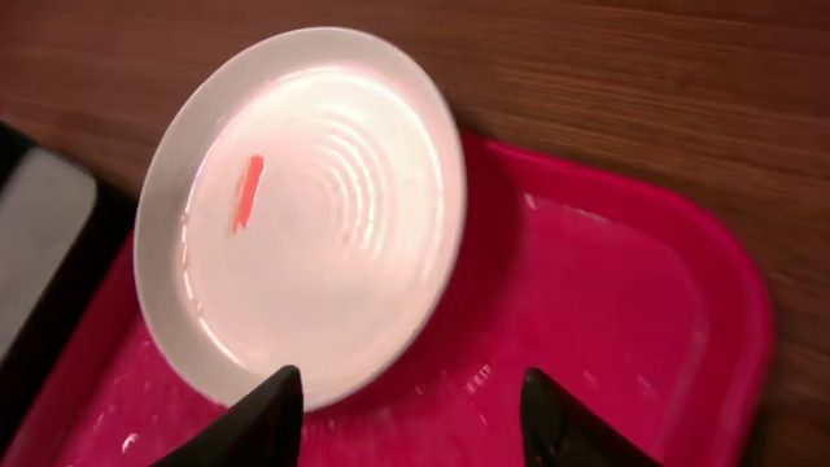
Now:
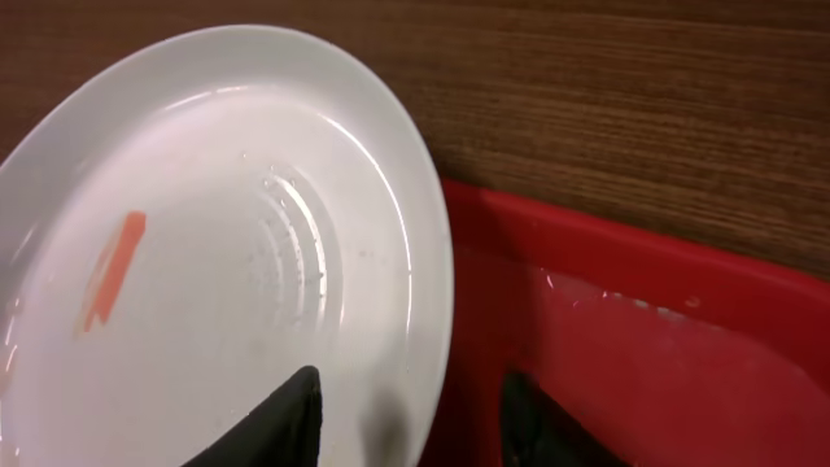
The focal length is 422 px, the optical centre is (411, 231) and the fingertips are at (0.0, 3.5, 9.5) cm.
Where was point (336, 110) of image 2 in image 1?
[393, 87]
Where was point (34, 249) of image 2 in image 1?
[192, 180]
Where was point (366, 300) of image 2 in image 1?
[412, 212]
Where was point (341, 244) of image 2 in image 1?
[396, 176]
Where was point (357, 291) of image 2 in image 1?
[407, 206]
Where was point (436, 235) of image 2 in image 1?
[456, 170]
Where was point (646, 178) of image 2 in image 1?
[599, 131]
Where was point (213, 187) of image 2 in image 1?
[306, 139]
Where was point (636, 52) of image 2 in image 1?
[605, 36]
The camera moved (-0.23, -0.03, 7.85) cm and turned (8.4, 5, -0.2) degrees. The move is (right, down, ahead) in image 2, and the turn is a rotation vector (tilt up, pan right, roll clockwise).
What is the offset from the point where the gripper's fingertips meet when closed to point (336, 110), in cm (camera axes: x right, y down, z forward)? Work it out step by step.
Match in image 1: (393, 87)
Lens distortion: small
Corrected for the turn = (393, 87) rotated by (-8.4, -5, 0.2) degrees = (358, 152)
Shift in y = 152 − 110 = 42 px
Pixels from centre = 152 − 231 = -79 px
Depth = (focal length × move down − pixels from centre × move ahead) ÷ shift = (422 × (-0.03) − (-79) × 7.85) ÷ 42 = (-12.66 − (-620.15)) ÷ 42 = 607.49 ÷ 42 = 14.5 cm
Right of the camera = (x − centre x) × depth ÷ focal length = (336 − 411) × 14.5 ÷ 422 = -2.6 cm
Down from the camera = (y − centre y) × depth ÷ focal length = (110 − 231) × 14.5 ÷ 422 = -4.2 cm
Offset = (right, down, depth) − fingertips = (-2.6, -4.2, 14.5) − (0.0, 3.5, 9.5) = (-2.6, -7.7, 5.0) cm
Between the fingers? no
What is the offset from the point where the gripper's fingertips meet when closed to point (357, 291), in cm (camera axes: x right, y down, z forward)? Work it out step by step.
Match in image 1: (407, 206)
Lens distortion: small
Corrected for the turn = (407, 206) rotated by (-8.4, -5, 0.2) degrees = (370, 268)
Shift in y = 268 − 291 = -23 px
Pixels from centre = 268 − 231 = 37 px
Depth = (focal length × move down − pixels from centre × move ahead) ÷ shift = (422 × (-0.03) − 37 × 7.85) ÷ (-23) = (-12.66 − 290.45) ÷ (-23) = -303.11 ÷ (-23) = 13.2 cm
Right of the camera = (x − centre x) × depth ÷ focal length = (357 − 411) × 13.2 ÷ 422 = -1.7 cm
Down from the camera = (y − centre y) × depth ÷ focal length = (291 − 231) × 13.2 ÷ 422 = 1.9 cm
Offset = (right, down, depth) − fingertips = (-1.7, 1.9, 13.2) − (0.0, 3.5, 9.5) = (-1.7, -1.6, 3.7) cm
Between the fingers? no
